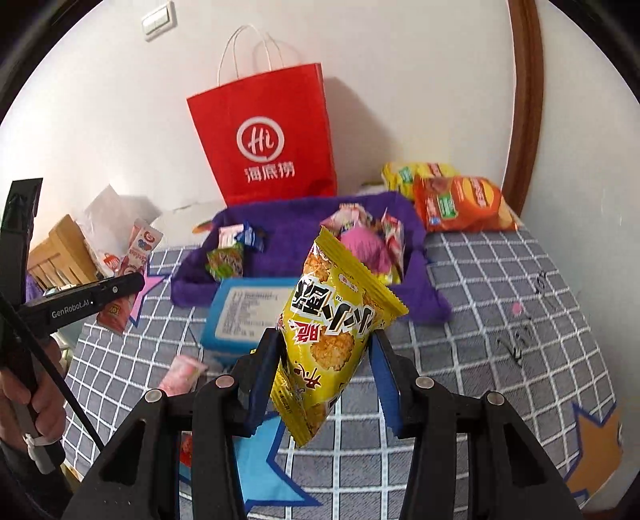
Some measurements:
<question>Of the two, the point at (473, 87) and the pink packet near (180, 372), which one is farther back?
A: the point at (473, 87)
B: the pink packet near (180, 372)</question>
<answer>A</answer>
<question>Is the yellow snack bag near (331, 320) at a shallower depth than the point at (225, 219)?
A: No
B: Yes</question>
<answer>B</answer>
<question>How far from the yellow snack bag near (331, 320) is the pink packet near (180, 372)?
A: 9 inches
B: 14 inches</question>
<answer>A</answer>
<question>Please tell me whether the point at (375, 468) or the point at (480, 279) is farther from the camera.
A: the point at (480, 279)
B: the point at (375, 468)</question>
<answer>A</answer>
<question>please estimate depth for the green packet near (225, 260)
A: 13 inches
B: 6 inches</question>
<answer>A</answer>
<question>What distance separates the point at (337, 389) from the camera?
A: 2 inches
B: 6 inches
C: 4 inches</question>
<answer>C</answer>
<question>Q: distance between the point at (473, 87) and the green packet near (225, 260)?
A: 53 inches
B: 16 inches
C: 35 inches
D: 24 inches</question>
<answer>D</answer>
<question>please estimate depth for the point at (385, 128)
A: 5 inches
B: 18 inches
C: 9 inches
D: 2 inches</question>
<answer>B</answer>
